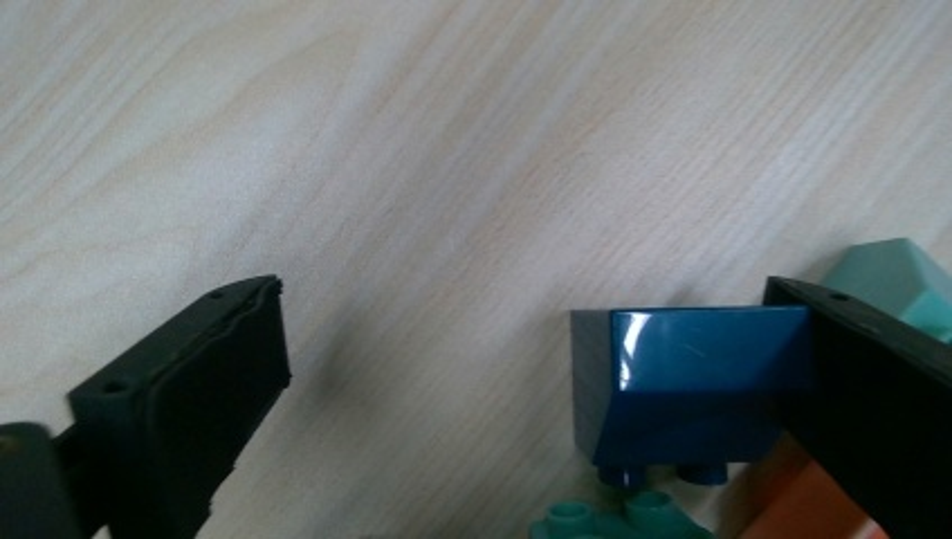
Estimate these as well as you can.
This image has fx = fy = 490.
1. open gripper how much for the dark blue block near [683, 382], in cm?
The dark blue block near [683, 382] has a width of 3.2 cm.
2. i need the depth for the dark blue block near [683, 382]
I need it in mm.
The camera sees the dark blue block near [683, 382] at a depth of 78 mm.
